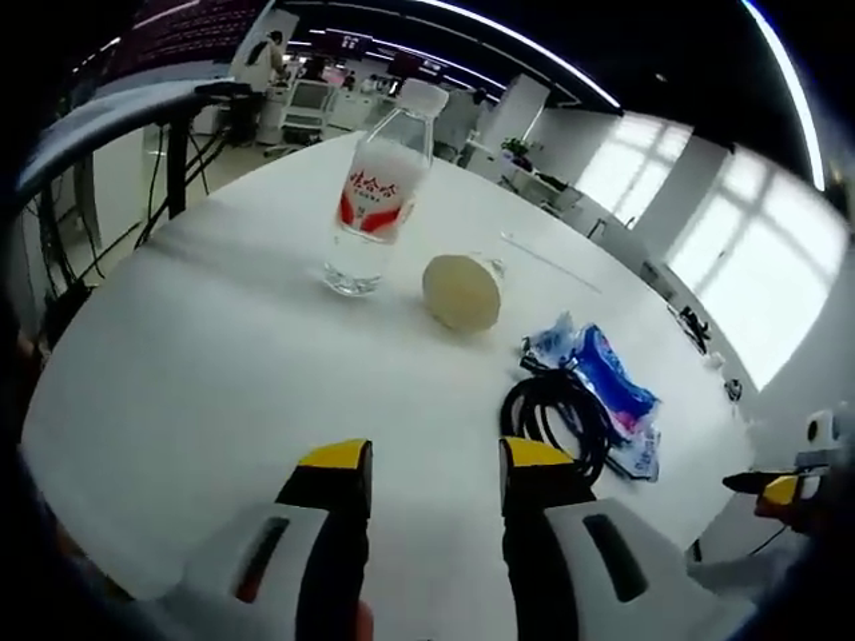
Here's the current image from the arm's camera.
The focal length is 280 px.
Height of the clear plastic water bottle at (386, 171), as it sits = 17.1 cm
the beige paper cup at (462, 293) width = 6.7 cm
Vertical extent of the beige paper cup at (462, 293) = 6.7 cm
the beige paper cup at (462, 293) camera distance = 23.8 cm
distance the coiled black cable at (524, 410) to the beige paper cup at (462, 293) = 11.0 cm
